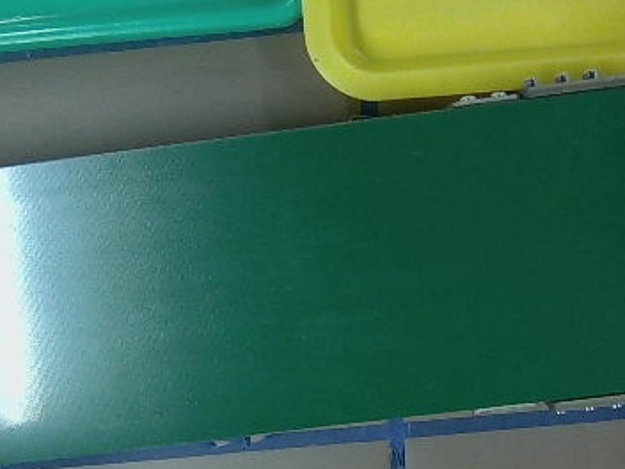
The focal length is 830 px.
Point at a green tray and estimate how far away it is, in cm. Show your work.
Position in the image: (471, 258)
Edges: (210, 141), (244, 434)
Size in the image = sqrt((244 - 210)^2 + (434 - 141)^2) = 295 px
True size ≈ 14.8 cm
Depth = focal length * true size / size in the image = 830 * 14.8 / 295 = 41.6 cm
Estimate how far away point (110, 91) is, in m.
0.466
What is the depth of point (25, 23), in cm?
45.0
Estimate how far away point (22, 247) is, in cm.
41.2
